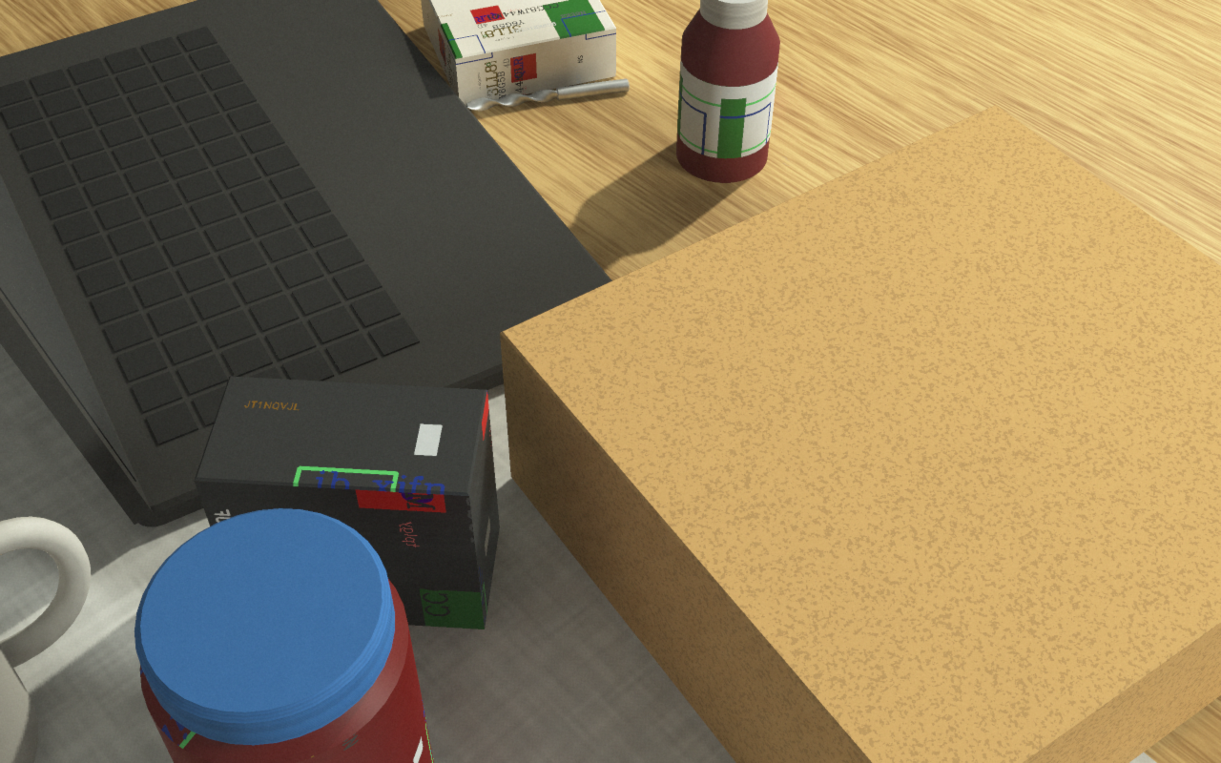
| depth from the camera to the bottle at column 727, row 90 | 63.4 centimeters |
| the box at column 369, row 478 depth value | 44.8 centimeters |
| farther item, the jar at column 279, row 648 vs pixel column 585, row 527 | pixel column 585, row 527 |
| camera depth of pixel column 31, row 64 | 71.2 centimeters |
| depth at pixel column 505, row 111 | 71.1 centimeters |
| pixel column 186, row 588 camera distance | 36.9 centimeters |
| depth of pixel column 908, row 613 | 41.2 centimeters |
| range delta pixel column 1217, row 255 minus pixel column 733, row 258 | 12.7 centimeters |
